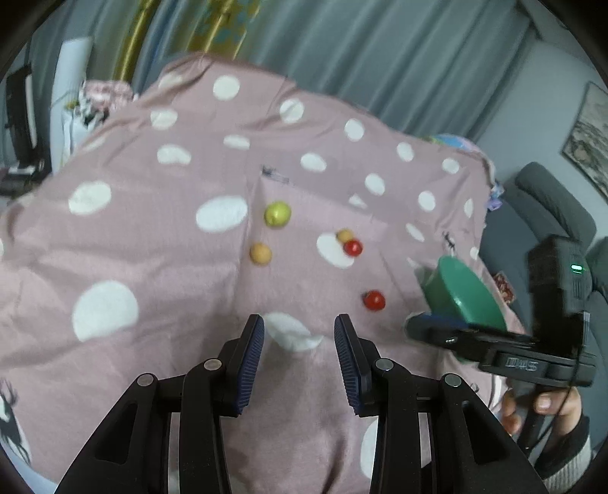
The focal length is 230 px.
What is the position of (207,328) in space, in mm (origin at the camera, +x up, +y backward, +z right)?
(-56, -173, -77)

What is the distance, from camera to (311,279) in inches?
11.85

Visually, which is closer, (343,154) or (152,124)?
(152,124)

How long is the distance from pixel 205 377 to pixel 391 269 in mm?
354

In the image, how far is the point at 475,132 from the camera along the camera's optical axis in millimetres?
1092

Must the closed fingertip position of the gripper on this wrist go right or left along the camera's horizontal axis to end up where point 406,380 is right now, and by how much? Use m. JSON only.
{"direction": "right", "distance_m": 0.036}

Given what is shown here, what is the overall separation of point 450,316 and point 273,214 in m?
0.292

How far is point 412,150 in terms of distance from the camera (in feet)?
2.238

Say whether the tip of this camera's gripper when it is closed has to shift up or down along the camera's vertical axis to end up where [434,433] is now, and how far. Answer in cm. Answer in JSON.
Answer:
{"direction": "down", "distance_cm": 2.4}

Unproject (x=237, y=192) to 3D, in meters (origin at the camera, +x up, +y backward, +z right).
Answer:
(0.098, -0.320, -0.093)

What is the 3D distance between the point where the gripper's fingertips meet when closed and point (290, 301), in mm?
133

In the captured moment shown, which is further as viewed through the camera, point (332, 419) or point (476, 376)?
point (476, 376)

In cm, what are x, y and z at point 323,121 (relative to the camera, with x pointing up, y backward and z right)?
(39.4, -58.5, 6.3)

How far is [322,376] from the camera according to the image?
0.184m

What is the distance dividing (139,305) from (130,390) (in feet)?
0.486

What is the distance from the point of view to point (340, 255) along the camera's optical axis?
0.367m

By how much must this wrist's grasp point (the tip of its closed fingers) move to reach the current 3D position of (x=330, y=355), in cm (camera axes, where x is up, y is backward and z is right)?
(-5.1, -6.4, 2.6)

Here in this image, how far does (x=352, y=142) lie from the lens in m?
0.624

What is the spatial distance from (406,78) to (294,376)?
4.427ft

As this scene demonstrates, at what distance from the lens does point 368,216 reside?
0.440 meters

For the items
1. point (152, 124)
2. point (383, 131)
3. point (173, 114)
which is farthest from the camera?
point (383, 131)

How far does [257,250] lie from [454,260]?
366mm

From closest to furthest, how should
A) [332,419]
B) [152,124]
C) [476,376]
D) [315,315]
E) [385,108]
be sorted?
[332,419] → [315,315] → [476,376] → [152,124] → [385,108]

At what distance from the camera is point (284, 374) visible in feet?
0.574

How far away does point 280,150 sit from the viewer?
56.1cm

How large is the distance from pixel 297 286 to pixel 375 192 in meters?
0.468

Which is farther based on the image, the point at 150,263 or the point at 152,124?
the point at 152,124
